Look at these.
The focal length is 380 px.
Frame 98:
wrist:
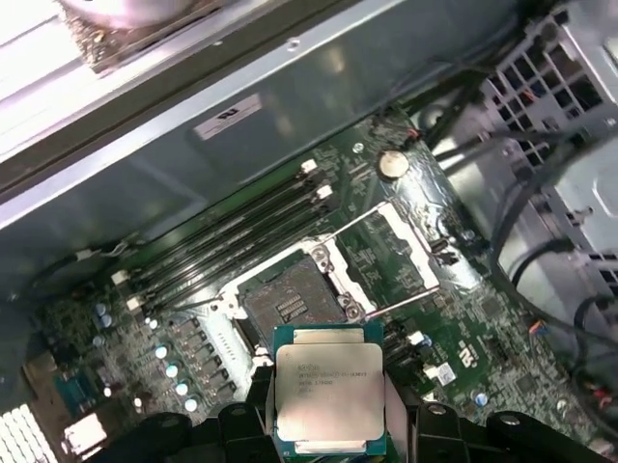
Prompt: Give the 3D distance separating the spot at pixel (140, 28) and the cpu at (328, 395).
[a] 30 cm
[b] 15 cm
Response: a

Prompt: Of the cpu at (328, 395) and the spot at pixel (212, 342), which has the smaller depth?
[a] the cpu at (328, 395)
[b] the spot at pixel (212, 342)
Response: a

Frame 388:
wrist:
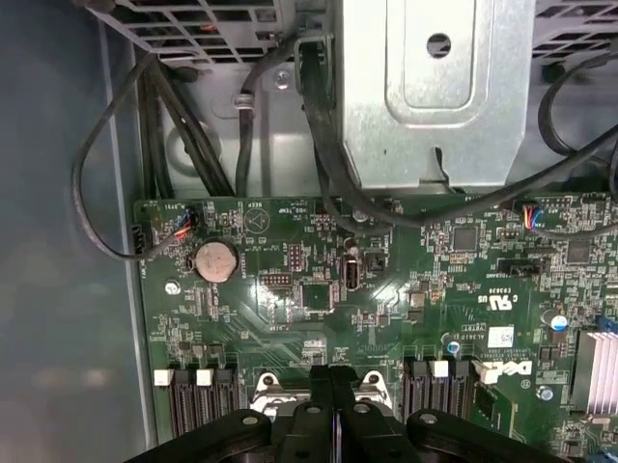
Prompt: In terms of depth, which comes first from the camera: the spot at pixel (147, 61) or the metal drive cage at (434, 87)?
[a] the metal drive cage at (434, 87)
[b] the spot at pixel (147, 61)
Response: a

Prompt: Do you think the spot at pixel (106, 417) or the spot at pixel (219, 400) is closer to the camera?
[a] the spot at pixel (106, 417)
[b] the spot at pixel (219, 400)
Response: a

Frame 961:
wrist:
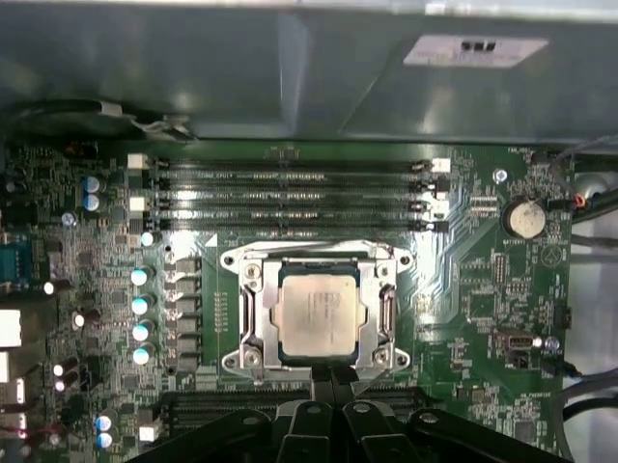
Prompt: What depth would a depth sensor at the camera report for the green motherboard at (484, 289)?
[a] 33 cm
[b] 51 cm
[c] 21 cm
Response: c

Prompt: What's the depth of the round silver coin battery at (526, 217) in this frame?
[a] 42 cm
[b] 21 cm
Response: b

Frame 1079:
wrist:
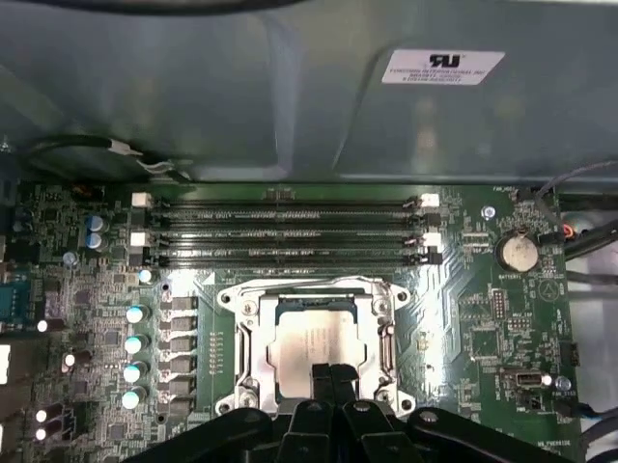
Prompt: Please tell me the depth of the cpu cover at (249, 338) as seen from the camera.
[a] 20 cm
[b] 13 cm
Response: a

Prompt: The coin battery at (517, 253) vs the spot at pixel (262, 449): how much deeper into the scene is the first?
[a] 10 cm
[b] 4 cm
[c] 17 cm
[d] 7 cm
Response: a

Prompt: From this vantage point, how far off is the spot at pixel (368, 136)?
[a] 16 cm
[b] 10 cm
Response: a

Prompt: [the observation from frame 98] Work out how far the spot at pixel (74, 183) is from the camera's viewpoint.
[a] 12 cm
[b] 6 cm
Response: a

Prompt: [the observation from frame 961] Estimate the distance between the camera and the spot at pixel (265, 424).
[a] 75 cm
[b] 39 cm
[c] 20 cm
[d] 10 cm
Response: d

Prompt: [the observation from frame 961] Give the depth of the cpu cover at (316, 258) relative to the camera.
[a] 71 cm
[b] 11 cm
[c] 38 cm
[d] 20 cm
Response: d

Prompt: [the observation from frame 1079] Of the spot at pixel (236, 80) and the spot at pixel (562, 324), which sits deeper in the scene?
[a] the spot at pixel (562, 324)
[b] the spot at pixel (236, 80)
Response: a

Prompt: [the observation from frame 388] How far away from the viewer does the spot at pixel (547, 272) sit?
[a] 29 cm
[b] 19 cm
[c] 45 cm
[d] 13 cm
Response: b

